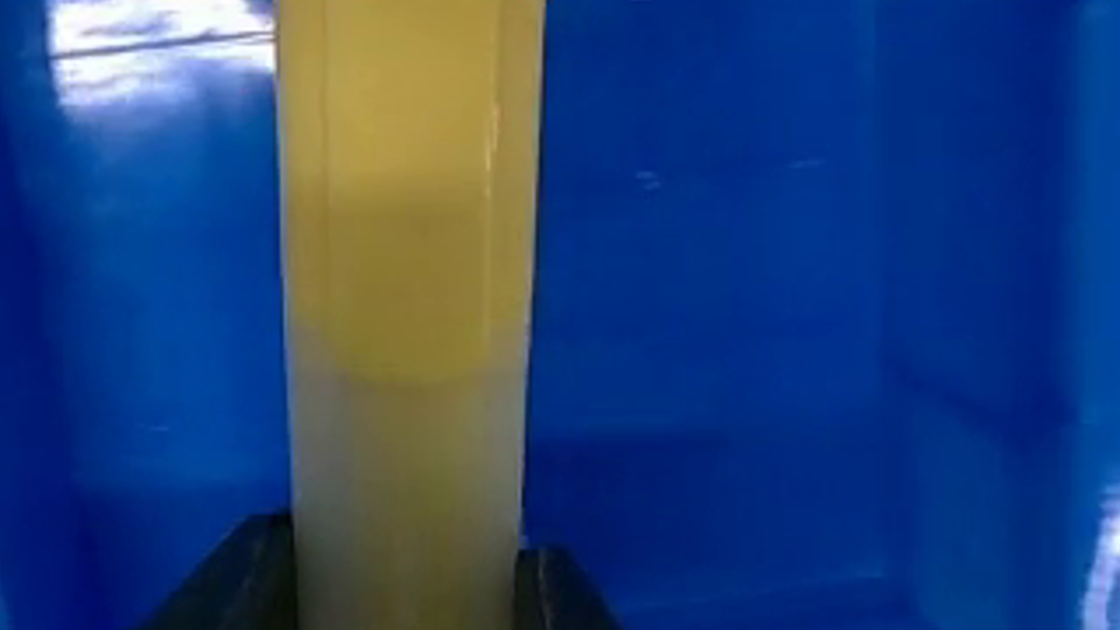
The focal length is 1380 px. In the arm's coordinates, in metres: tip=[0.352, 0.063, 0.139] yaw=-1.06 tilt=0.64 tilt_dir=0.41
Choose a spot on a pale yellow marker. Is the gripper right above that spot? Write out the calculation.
Pale yellow marker: pixel (404, 358)
Where the gripper would land: (406, 562)
Gap right in the image ≈ -0.001 m
Gap up in the image ≈ 0.025 m
Image right, in the arm's axes = (cos(yaw), sin(yaw)) = (cos(-1.06), sin(-1.06)) = (0.489, -0.872)
Image up, in the arm's axes = (-sin(yaw), cos(yaw)) = (0.872, 0.489)
Move = gap right * image right + gap up * image up = -0.001 * (0.489, -0.872) + 0.025 * (0.872, 0.489) = (0.021, 0.013) m
Goal = tip + move = (0.352, 0.063) + (0.021, 0.013) = (0.373, 0.076) m
Distance to move = sqrt(0.021^2 + 0.013^2) = 0.025 m
Lined up (within 0.02 m)? 0.025 >= 0.02, so no
